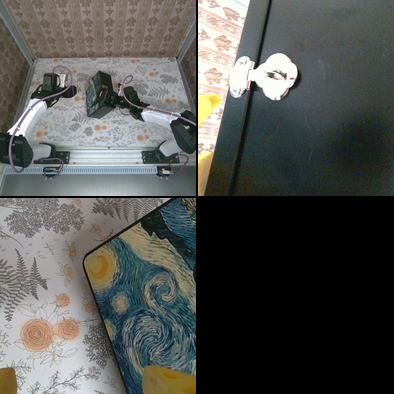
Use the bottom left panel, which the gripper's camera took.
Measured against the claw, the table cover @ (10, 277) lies left.
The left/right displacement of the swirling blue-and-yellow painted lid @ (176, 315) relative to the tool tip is 9.1 cm to the right.
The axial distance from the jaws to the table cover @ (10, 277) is 18.9 cm.
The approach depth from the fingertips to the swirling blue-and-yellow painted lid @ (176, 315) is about 9.9 cm.
